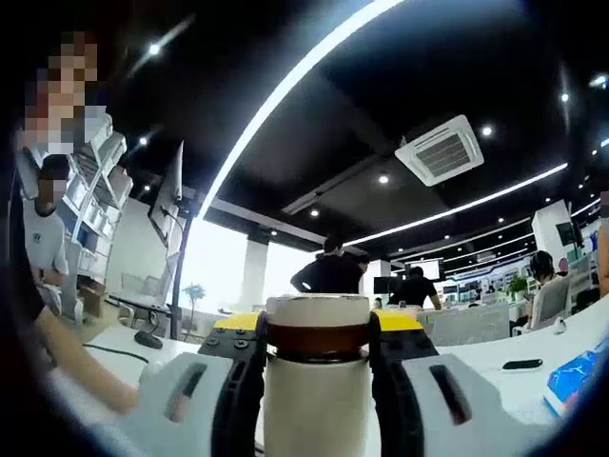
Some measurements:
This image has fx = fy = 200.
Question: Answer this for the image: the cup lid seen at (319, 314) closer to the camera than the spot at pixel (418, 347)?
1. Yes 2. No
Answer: 2

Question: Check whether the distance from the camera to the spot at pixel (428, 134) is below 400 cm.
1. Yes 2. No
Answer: 1

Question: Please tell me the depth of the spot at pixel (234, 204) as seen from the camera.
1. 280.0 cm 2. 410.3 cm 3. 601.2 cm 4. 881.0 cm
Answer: 2

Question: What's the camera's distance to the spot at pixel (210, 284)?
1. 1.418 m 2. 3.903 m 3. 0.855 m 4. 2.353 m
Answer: 2

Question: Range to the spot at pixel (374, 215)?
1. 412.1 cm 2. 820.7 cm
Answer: 1

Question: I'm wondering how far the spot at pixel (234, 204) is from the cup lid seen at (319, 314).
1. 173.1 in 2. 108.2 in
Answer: 1

